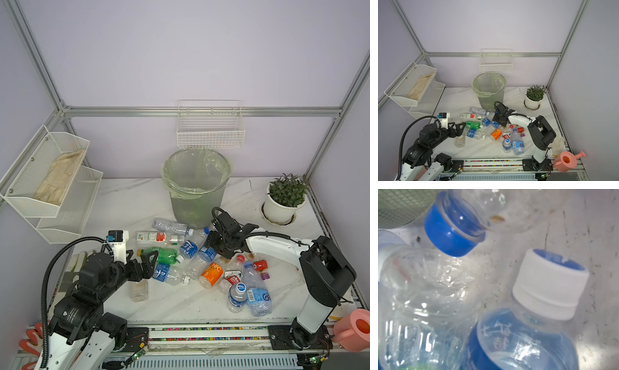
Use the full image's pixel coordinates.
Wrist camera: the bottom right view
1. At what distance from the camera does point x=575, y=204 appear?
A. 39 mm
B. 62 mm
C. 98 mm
C.
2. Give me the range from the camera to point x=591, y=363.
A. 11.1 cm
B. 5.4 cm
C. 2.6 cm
A.
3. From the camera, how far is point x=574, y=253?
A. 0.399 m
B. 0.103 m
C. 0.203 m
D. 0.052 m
B.
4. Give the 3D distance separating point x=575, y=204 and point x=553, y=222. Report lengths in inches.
0.6 in
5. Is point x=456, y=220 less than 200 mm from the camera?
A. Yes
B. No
A.
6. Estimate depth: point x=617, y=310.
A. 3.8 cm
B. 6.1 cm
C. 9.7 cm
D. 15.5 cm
C.
